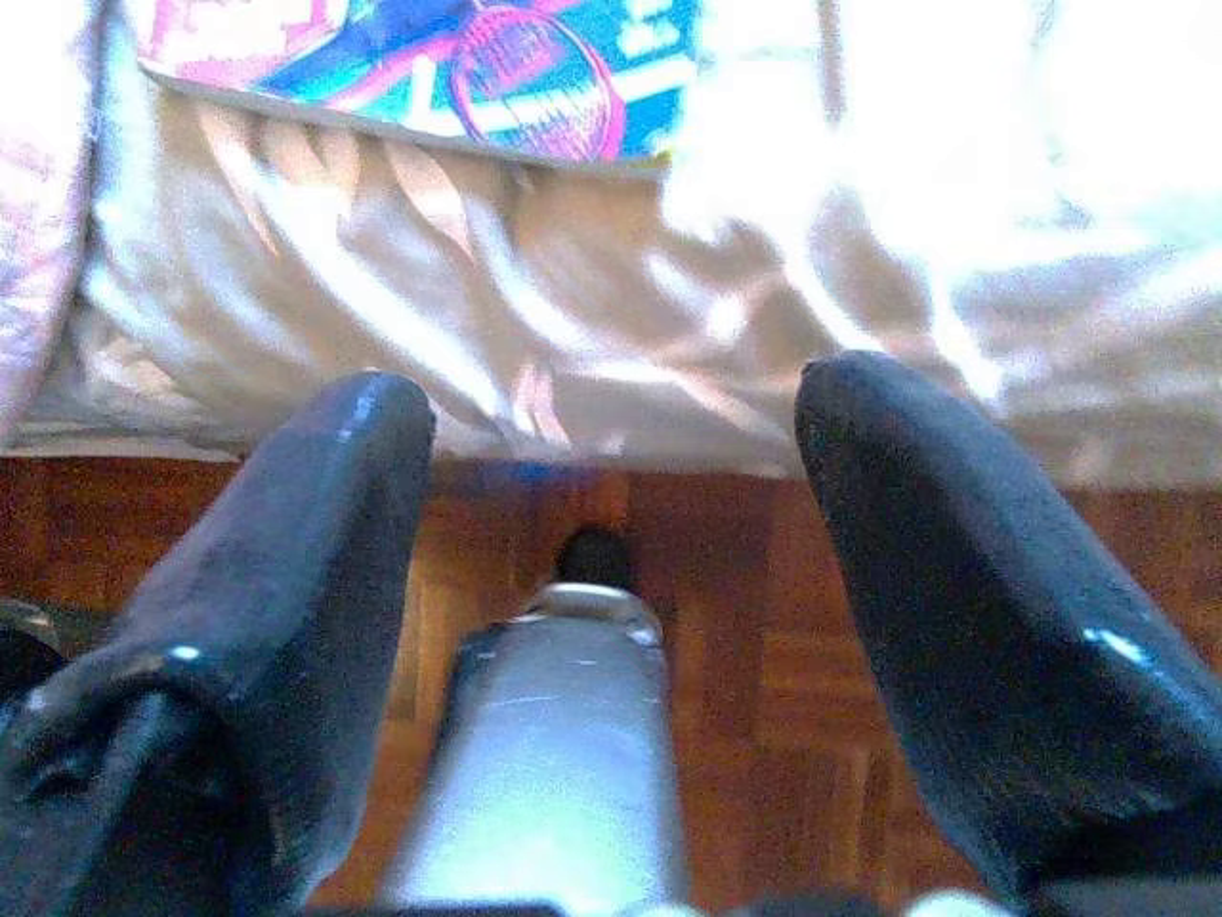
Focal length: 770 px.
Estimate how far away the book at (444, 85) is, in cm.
23.7
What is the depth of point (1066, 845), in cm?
5.8
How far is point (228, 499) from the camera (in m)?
0.065
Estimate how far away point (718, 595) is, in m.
0.710
